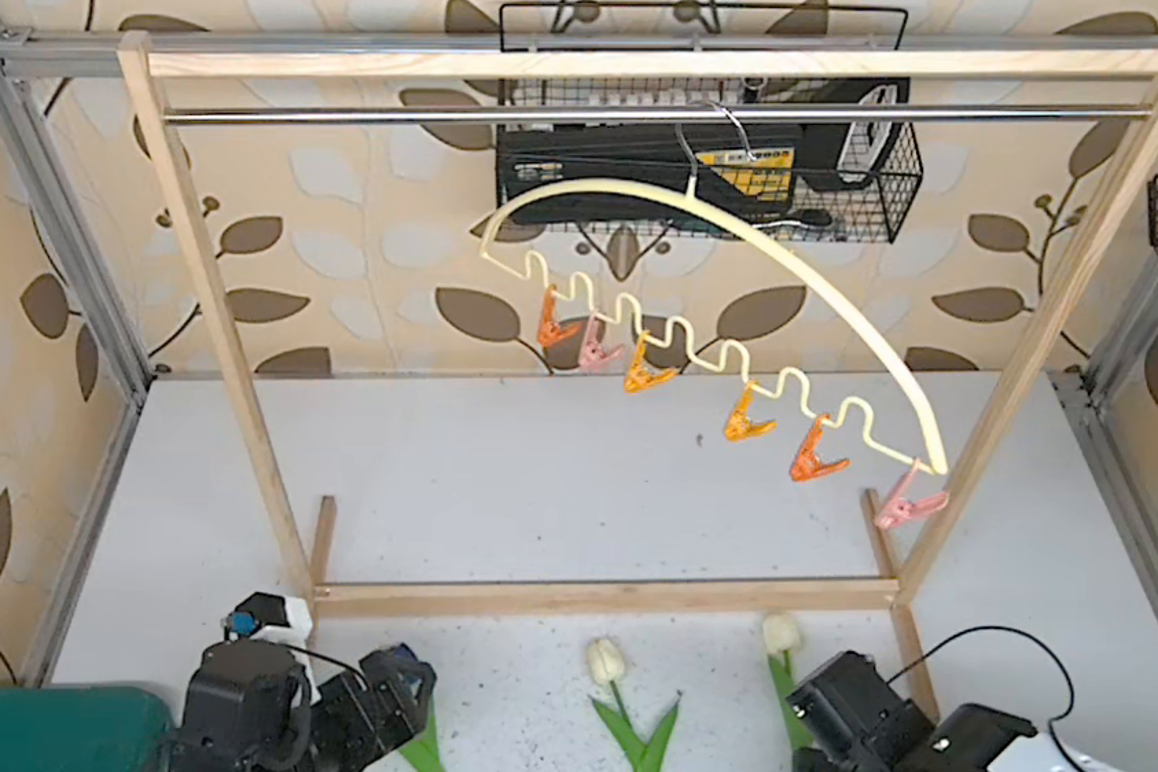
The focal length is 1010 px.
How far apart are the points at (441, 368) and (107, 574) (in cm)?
44.8
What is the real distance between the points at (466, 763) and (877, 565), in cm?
46.8
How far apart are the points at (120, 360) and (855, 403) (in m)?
0.913
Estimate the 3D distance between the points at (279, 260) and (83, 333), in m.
0.246
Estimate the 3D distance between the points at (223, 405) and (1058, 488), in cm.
89.5
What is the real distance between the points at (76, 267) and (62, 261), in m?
0.020
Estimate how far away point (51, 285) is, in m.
1.094
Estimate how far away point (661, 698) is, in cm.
96.6
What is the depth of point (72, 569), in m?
1.119
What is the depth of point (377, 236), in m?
1.104
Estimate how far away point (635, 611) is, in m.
1.016
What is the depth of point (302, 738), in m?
0.630
